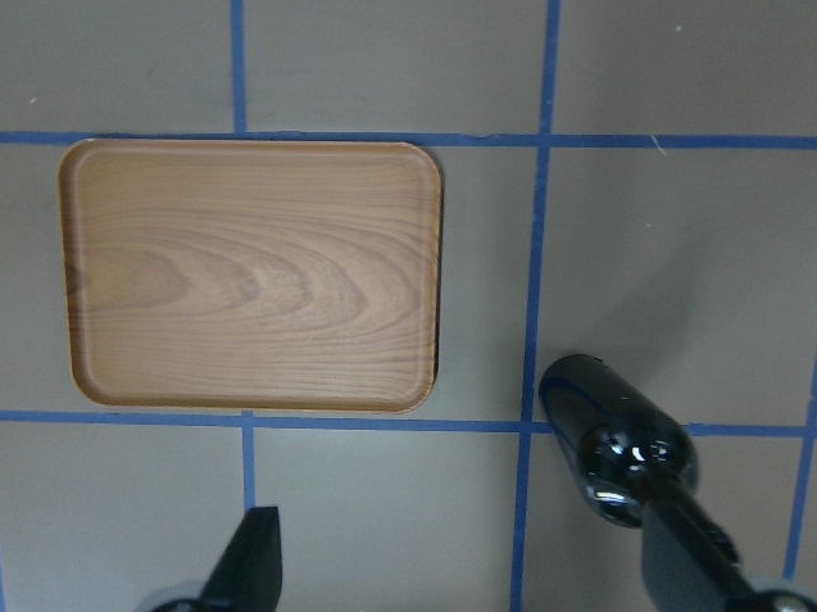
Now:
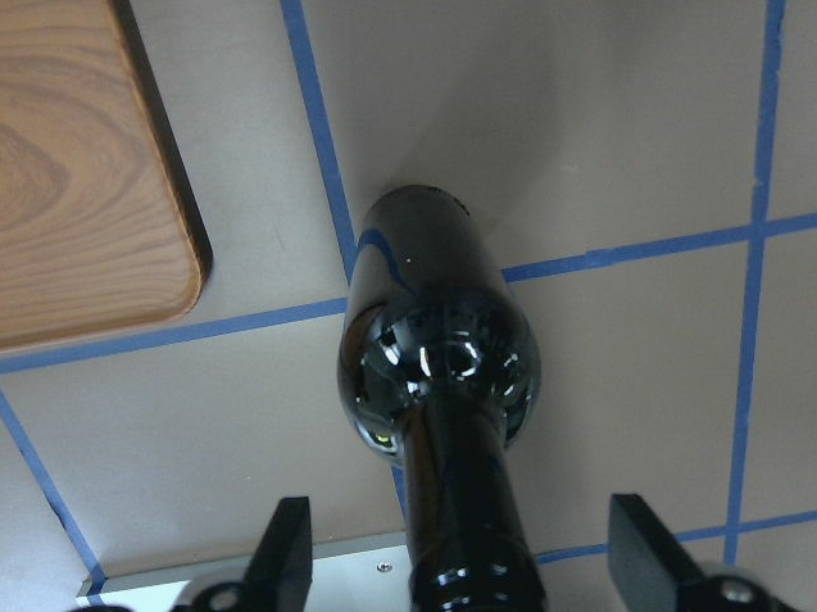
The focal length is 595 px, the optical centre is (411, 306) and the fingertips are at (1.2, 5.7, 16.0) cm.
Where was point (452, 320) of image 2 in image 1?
[652, 433]
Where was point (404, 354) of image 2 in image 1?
[626, 449]
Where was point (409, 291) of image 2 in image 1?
[617, 416]
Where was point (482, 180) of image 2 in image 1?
[627, 360]
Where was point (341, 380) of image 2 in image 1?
[576, 463]
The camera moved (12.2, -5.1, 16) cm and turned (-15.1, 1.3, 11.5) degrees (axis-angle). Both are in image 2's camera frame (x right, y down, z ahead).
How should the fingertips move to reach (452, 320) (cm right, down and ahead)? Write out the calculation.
Same point in image 1: (652, 433)
Lens distortion: small
Corrected for the turn = (652, 433) rotated by (15.1, -1.3, -11.5) degrees = (639, 227)
Shift in x = 639 - 452 = 187 px
Pixels from centre = 639 - 411 = 228 px
Depth = (focal length * move right - pixels from centre * move ahead) / shift = (595 * 12.2 - 228 * 16) / 187 = (7259 - 3648) / 187 = 3611 / 187 = 19.3 cm
Right of the camera = (x - centre x) * depth / focal length = (452 - 411) * 19.3 / 595 = 1.3 cm
Down from the camera = (y - centre y) * depth / focal length = (320 - 306) * 19.3 / 595 = 0.5 cm
Offset = (right, down, depth) - fingertips = (1.3, 0.5, 19.3) - (1.2, 5.7, 16.0) = (0.1, -5.2, 3.3) cm
Between the fingers? no
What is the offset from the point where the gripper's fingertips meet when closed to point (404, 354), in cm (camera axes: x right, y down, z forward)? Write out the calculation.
Same point in image 1: (626, 449)
Lens distortion: small
Corrected for the turn = (626, 449) rotated by (15.1, -1.3, -11.5) degrees = (615, 247)
Shift in x = 615 - 404 = 211 px
Pixels from centre = 615 - 411 = 204 px
Depth = (focal length * move right - pixels from centre * move ahead) / shift = (595 * 12.2 - 204 * 16) / 211 = (7259 - 3264) / 211 = 3995 / 211 = 18.9 cm
Right of the camera = (x - centre x) * depth / focal length = (404 - 411) * 18.9 / 595 = -0.2 cm
Down from the camera = (y - centre y) * depth / focal length = (354 - 306) * 18.9 / 595 = 1.5 cm
Offset = (right, down, depth) - fingertips = (-0.2, 1.5, 18.9) - (1.2, 5.7, 16.0) = (-1.4, -4.2, 2.9) cm
Between the fingers? no
